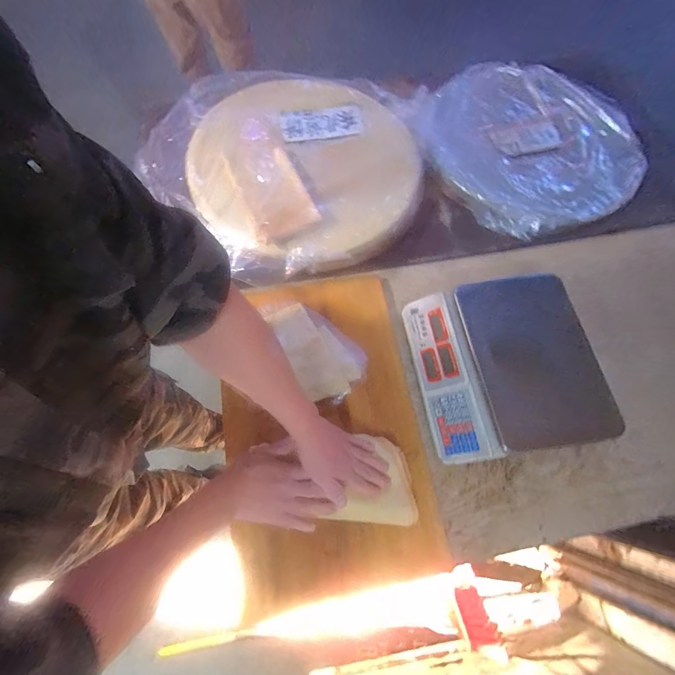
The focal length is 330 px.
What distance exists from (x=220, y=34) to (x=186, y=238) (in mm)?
1328

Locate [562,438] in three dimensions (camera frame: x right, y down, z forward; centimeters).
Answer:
(38.6, 17.3, 56.4)

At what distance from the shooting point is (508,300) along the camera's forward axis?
2.107 ft

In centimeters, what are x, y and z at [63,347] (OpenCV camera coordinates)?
(-20.7, 0.7, 24.8)

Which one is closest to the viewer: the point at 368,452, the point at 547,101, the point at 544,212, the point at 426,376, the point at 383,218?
the point at 368,452

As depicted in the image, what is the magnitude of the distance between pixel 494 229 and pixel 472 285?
27.9cm

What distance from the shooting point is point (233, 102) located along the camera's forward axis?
2.686 feet

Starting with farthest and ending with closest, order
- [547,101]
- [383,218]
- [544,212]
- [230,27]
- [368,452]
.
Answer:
1. [230,27]
2. [547,101]
3. [544,212]
4. [383,218]
5. [368,452]

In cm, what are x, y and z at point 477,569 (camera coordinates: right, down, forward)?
(59.9, 98.9, 140.2)

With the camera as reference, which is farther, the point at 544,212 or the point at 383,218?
the point at 544,212

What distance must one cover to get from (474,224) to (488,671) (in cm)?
118.2

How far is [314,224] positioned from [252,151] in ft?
0.851

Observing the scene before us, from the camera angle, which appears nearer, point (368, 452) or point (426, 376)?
point (368, 452)

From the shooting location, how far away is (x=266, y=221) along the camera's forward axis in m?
0.705

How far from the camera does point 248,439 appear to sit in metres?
0.630

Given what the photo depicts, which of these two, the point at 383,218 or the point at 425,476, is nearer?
the point at 425,476

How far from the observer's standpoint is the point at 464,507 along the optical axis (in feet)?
2.008

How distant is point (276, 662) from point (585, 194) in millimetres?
1849

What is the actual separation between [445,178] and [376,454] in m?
0.723

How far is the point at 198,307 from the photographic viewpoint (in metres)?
0.311

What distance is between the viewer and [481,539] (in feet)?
1.967

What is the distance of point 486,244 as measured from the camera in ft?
2.765

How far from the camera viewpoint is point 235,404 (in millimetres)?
636
